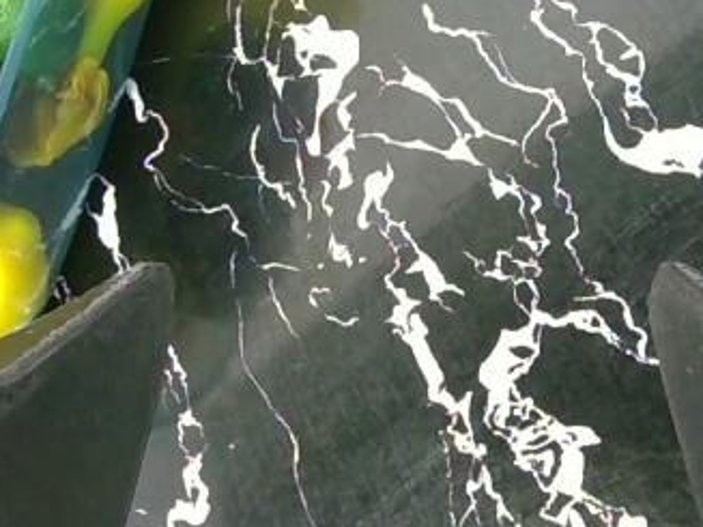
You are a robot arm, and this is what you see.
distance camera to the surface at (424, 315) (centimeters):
27.9
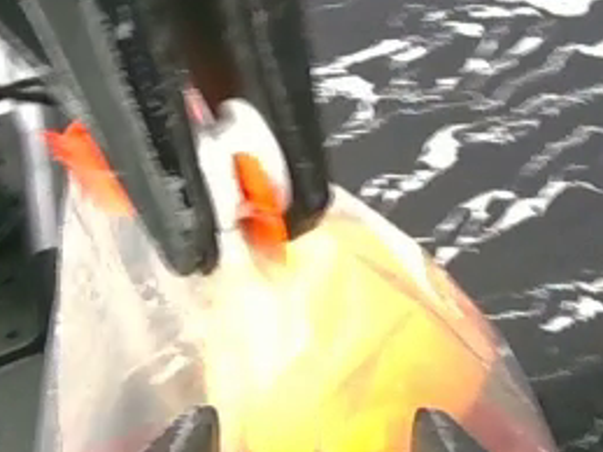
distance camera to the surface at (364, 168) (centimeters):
49.0
